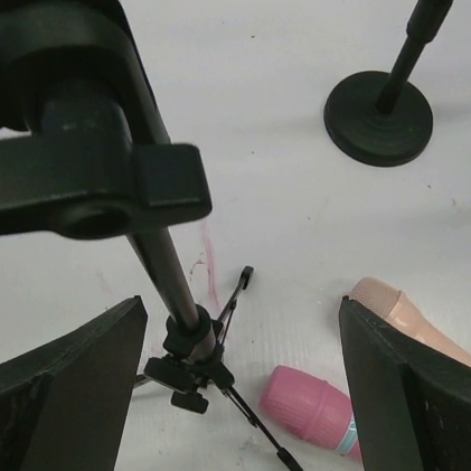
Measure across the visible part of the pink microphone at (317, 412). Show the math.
Real size ≈ 4.1 cm
Edge pixels: (306, 440), (329, 384)
Size in pixels = √((329 - 306)² + (440 - 384)²) = 61 px
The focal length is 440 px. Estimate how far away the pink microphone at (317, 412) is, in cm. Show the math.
Distance from the camera = focal length × real size / size in pixels = 440 × 4.1 / 61 = 29.6 cm
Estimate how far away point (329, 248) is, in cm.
39.1
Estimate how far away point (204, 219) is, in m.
0.393
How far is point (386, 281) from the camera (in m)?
0.384
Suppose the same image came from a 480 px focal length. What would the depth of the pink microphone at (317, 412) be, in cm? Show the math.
Distance from the camera = focal length × real size / size in pixels = 480 × 4.1 / 61 = 32.3 cm
